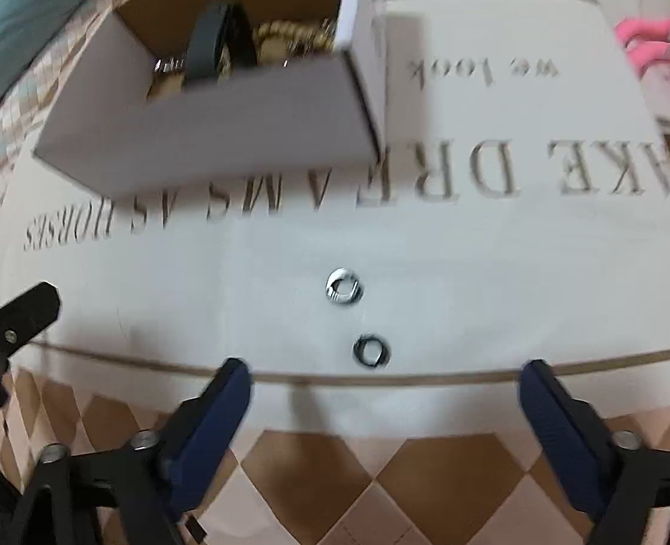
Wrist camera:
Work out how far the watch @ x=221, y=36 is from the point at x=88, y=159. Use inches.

3.6 inches

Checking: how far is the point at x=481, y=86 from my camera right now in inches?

6.1 inches

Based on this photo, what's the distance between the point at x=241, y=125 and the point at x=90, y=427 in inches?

7.6 inches

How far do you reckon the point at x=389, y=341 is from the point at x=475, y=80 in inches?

5.3 inches

